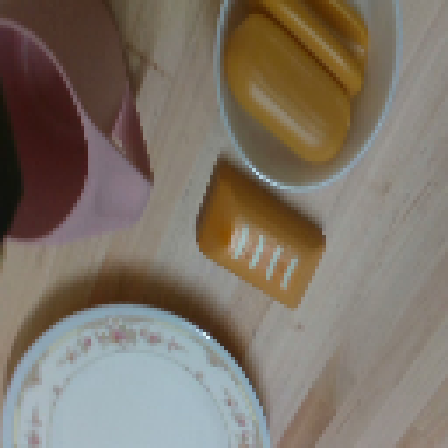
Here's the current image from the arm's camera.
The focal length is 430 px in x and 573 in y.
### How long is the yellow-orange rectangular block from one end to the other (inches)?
3.6

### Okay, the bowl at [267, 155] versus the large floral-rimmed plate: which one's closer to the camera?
bowl

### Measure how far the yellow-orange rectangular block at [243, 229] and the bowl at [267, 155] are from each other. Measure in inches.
1.8

